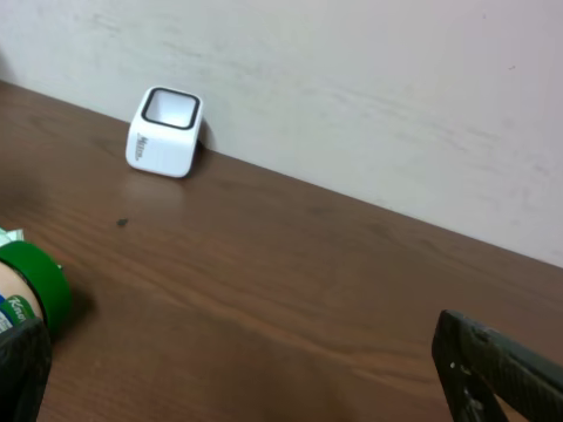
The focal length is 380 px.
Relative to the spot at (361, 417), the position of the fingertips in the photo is higher.
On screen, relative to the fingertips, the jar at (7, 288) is higher.
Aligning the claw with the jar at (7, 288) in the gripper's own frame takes 0.133 meters left and 0.063 meters down.
